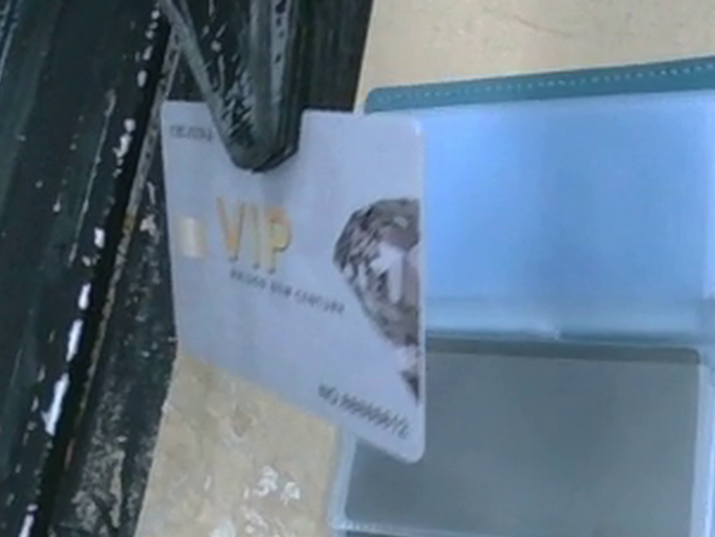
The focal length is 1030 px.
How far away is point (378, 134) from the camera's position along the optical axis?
161 millimetres

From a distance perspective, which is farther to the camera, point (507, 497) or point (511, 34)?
point (511, 34)

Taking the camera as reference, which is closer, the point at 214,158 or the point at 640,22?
the point at 214,158

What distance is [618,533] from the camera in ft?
0.81

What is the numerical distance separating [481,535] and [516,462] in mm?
21

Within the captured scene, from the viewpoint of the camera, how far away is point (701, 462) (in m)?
0.25

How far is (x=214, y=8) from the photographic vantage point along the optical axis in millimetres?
175

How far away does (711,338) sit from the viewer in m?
0.26

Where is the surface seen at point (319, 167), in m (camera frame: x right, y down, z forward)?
(-0.007, -0.016, 0.174)

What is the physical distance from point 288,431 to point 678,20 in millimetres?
164

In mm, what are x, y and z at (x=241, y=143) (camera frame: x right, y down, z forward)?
(-20, -21, 178)

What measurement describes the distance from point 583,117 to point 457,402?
8.2 cm

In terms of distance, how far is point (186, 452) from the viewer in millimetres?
310

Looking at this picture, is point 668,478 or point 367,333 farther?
point 668,478

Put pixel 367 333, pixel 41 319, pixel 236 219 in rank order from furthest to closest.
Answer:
1. pixel 41 319
2. pixel 236 219
3. pixel 367 333

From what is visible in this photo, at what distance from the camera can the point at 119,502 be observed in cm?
31.1

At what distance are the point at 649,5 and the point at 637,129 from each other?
2.31 inches

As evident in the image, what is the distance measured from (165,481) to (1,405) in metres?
0.07

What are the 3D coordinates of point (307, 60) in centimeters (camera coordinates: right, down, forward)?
(-0.8, -3.3, 17.1)

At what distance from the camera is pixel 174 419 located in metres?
0.32

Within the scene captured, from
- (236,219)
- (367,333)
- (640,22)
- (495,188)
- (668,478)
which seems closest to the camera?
(367,333)

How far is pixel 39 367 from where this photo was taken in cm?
33.0

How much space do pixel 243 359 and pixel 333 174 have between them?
0.05 m
